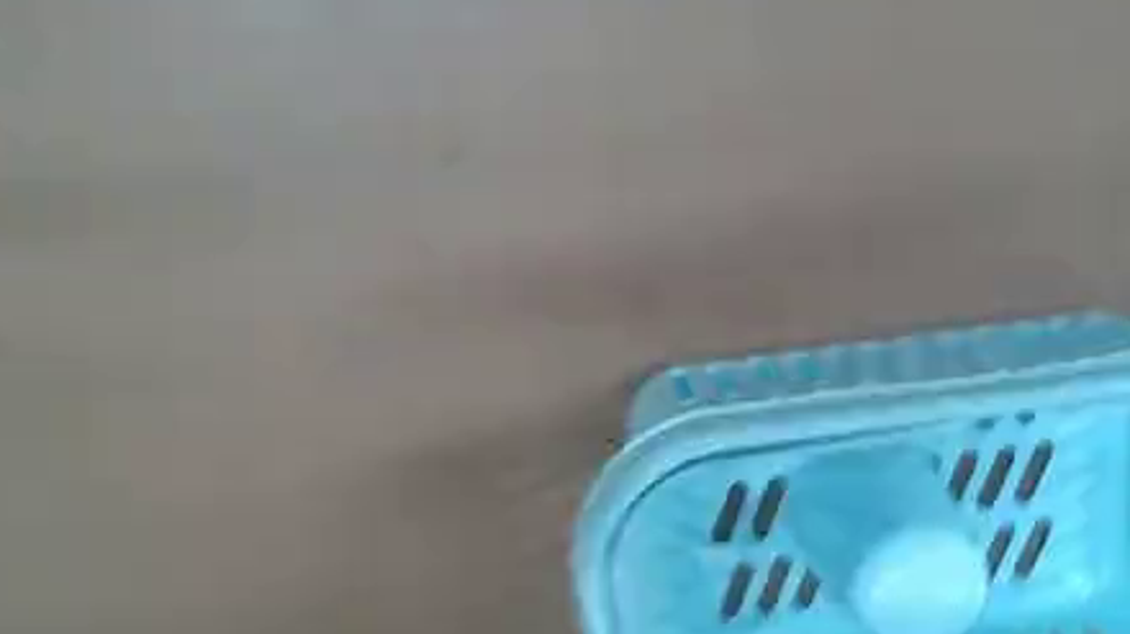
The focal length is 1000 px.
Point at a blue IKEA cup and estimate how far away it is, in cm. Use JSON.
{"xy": [912, 568], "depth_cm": 38.8}
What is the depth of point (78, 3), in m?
0.387
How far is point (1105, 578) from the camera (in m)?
0.489
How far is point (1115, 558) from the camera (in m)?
0.486
